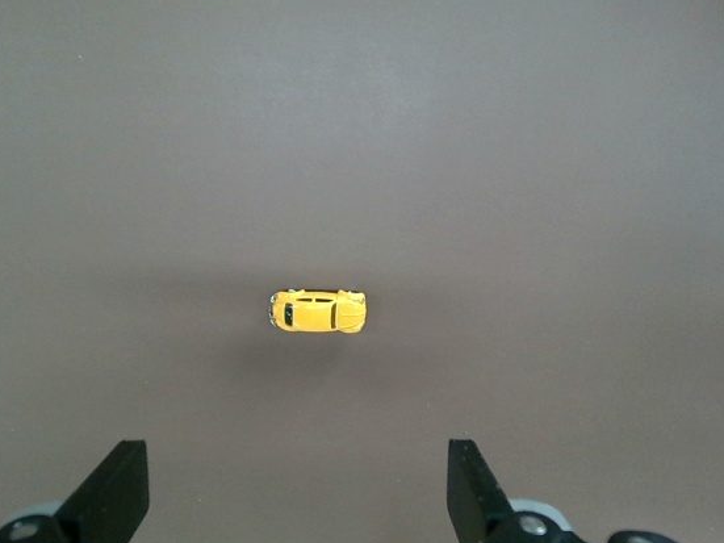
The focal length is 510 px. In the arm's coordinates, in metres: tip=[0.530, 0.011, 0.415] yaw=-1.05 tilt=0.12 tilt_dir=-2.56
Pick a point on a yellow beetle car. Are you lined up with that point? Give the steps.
Yellow beetle car: pixel (296, 310)
Where the gripper would land: (319, 237)
Offset right in the picture ≈ -0.026 m
Offset up in the picture ≈ -0.076 m
Picture right, in the arm's axes = (cos(yaw), sin(yaw)) = (cos(-1.05), sin(-1.05)) = (0.498, -0.867)
Picture up, in the arm's axes = (-sin(yaw), cos(yaw)) = (0.867, 0.498)
Move = offset right × picture right + offset up × picture up = -0.026 × (0.498, -0.867) + (-0.076) × (0.867, 0.498) = (-0.079, -0.015) m
Target = tip + move = (0.530, 0.011) + (-0.079, -0.015) = (0.451, -0.004) m
Length of the move = √((-0.079)² + (-0.015)²) = 0.080 m
Lined up (within 0.02 m)? 0.080 ≥ 0.02, so no
